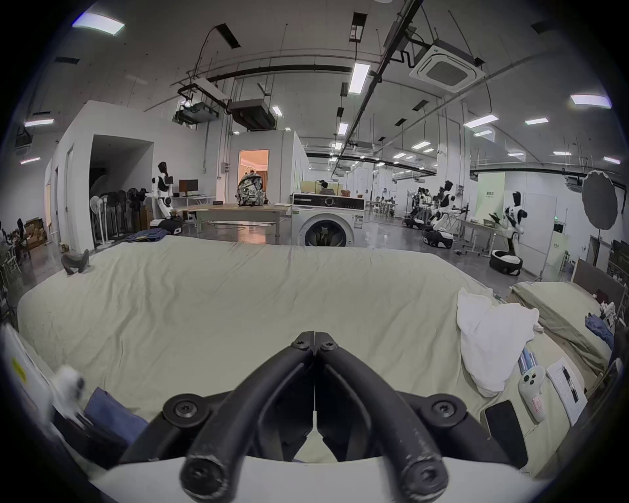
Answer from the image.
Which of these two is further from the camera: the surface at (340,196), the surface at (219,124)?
the surface at (219,124)
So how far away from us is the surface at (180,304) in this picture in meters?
0.40 meters
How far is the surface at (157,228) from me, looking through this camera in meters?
0.98 meters
